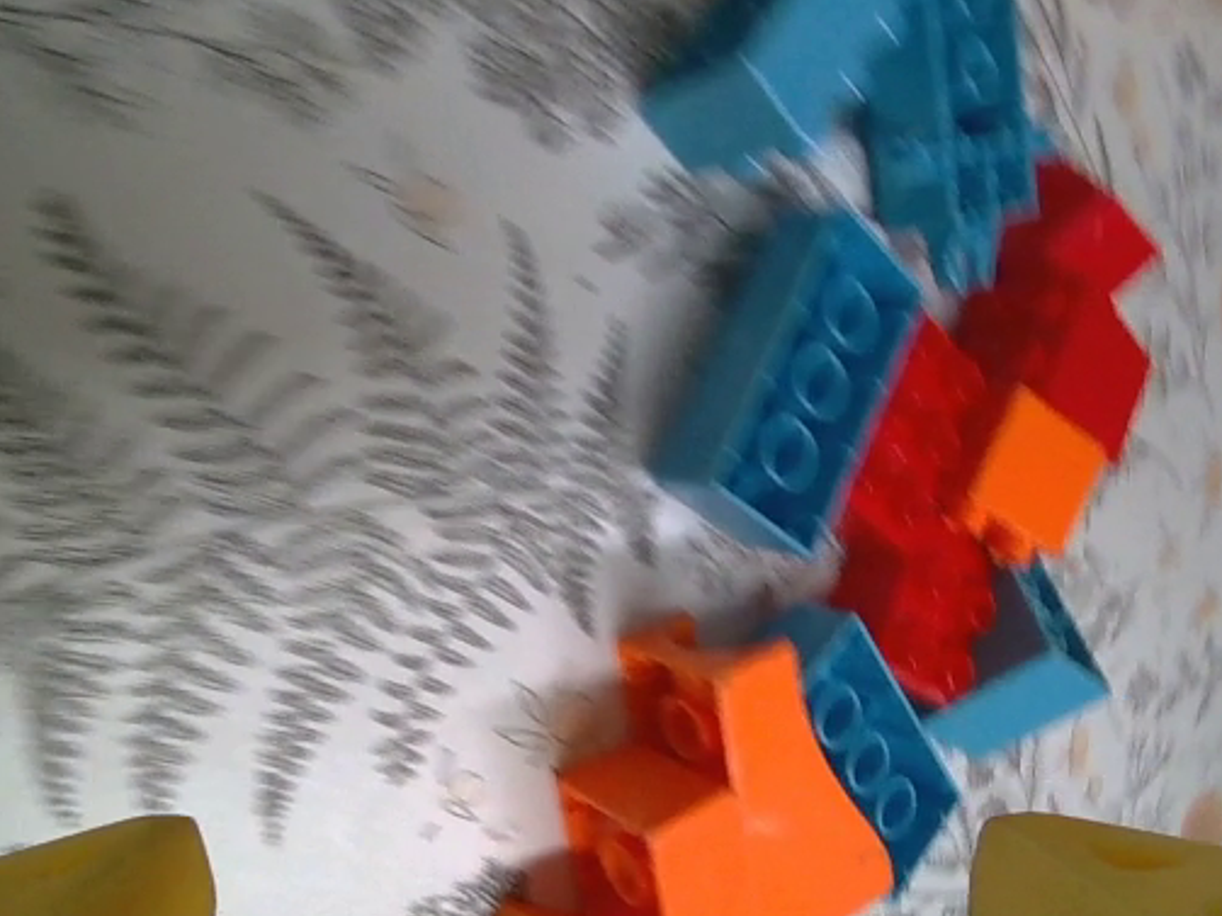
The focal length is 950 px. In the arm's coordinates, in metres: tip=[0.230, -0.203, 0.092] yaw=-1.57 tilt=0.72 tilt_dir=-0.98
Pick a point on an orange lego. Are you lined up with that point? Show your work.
Orange lego: at (725, 713)
Where the gripper would land, going straight down: (340, 686)
Offset right in the image ≈ 0.058 m
Offset up in the image ≈ -0.008 m
Image right, in the arm's axes = (cos(yaw), sin(yaw)) = (cos(-1.57), sin(-1.57)) = (0.001, -1.000)
Image up, in the arm's axes = (-sin(yaw), cos(yaw)) = (1.000, 0.001)
Move = offset right × image right + offset up × image up = 0.058 × (0.001, -1.000) + (-0.008) × (1.000, 0.001) = (-0.008, -0.058) m
Goal = tip + move = (0.230, -0.203) + (-0.008, -0.058) = (0.222, -0.261) m
Distance to move = √((-0.008)² + (-0.058)²) = 0.059 m
Lined up (within 0.02 m)? 0.059 ≥ 0.02, so no
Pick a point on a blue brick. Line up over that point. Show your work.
Blue brick: at (761, 450)
Where the gripper would land, going straight down: (340, 686)
Offset right in the image ≈ 0.075 m
Offset up in the image ≈ 0.037 m
Image right, in the arm's axes = (cos(yaw), sin(yaw)) = (cos(-1.57), sin(-1.57)) = (0.001, -1.000)
Image up, in the arm's axes = (-sin(yaw), cos(yaw)) = (1.000, 0.001)
Move = offset right × image right + offset up × image up = 0.075 × (0.001, -1.000) + 0.037 × (1.000, 0.001) = (0.037, -0.075) m
Goal = tip + move = (0.230, -0.203) + (0.037, -0.075) = (0.267, -0.278) m
Distance to move = √(0.037² + (-0.075)²) = 0.084 m
Lined up already (within 0.02 m)? 0.084 ≥ 0.02, so no
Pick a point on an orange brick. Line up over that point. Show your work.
Orange brick: at (1038, 470)
Where the gripper would land, going straight down: (340, 686)
Offset right in the image ≈ 0.151 m
Offset up in the image ≈ 0.031 m
Image right, in the arm's axes = (cos(yaw), sin(yaw)) = (cos(-1.57), sin(-1.57)) = (0.001, -1.000)
Image up, in the arm's axes = (-sin(yaw), cos(yaw)) = (1.000, 0.001)
Move = offset right × image right + offset up × image up = 0.151 × (0.001, -1.000) + 0.031 × (1.000, 0.001) = (0.031, -0.151) m
Goal = tip + move = (0.230, -0.203) + (0.031, -0.151) = (0.261, -0.354) m
Distance to move = √(0.031² + (-0.151)²) = 0.154 m
Lined up already (within 0.02 m)? 0.154 ≥ 0.02, so no
